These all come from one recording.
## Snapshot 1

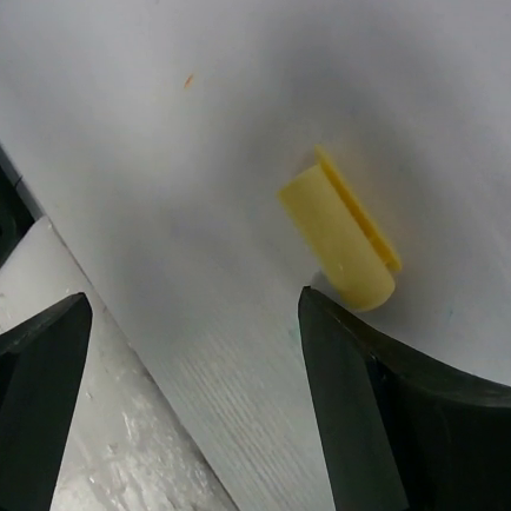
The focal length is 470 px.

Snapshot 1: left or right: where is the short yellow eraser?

Right

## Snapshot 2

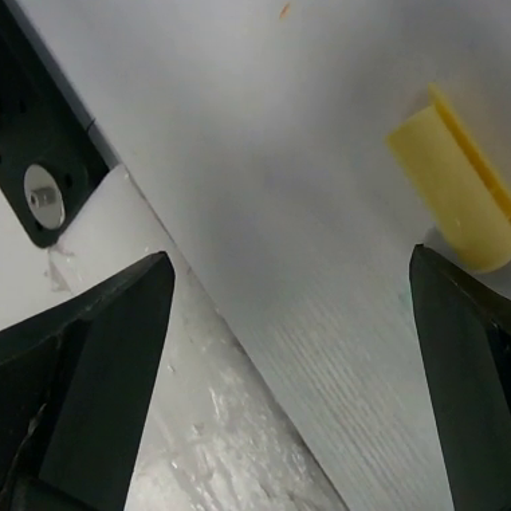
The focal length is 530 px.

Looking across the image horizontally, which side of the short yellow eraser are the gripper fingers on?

Left

